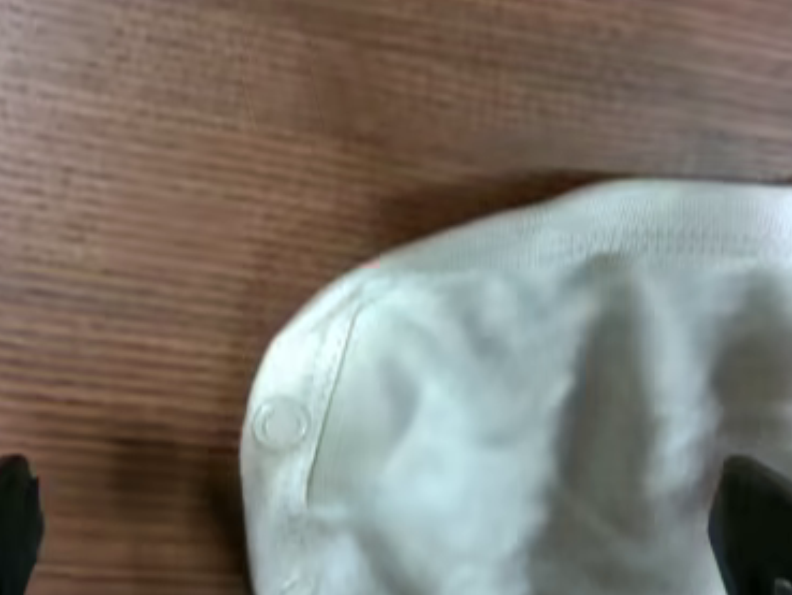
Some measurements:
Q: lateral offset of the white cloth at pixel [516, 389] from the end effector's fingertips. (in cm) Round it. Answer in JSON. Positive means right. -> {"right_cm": 3}
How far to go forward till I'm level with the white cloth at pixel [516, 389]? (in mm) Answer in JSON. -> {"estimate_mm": 35}
